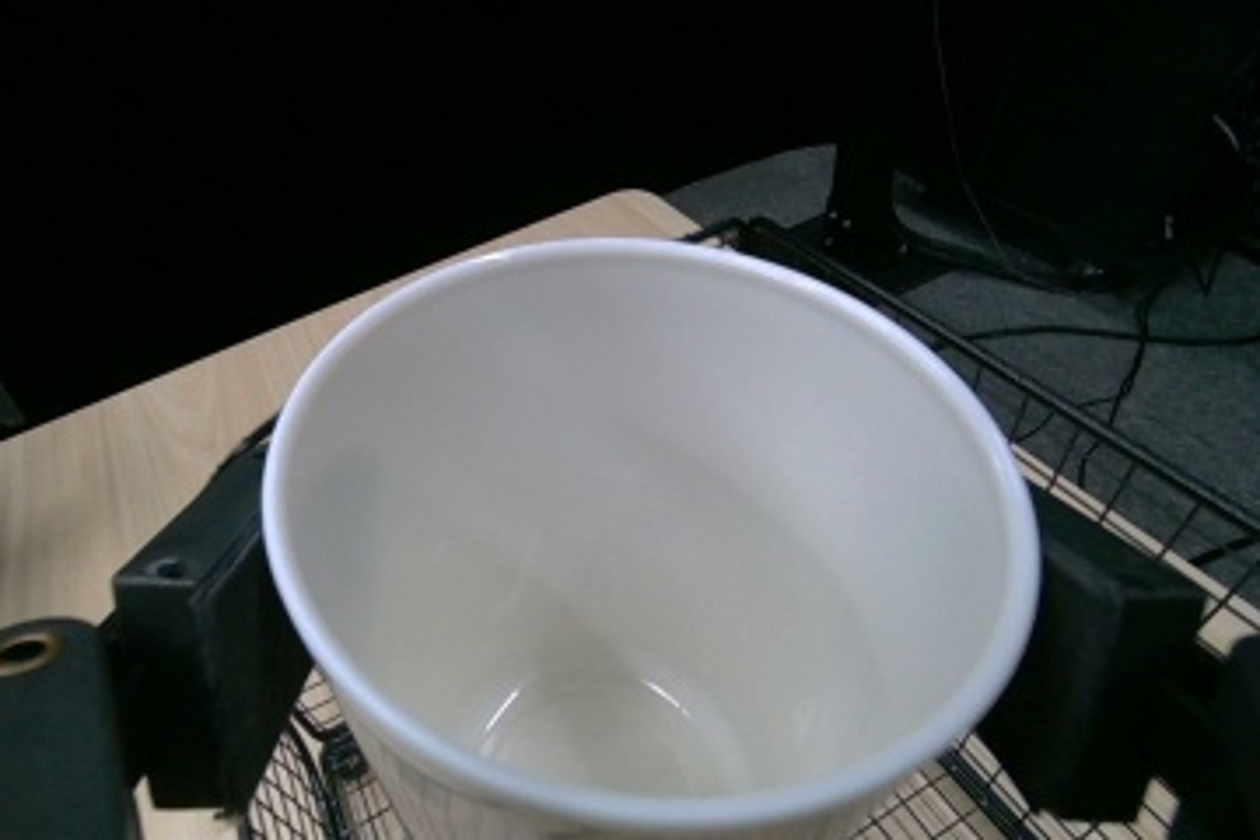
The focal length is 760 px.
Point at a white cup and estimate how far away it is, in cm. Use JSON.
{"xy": [652, 519], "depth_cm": 11.4}
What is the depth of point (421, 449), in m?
0.088
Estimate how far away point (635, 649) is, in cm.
13.4
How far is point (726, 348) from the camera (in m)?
0.085
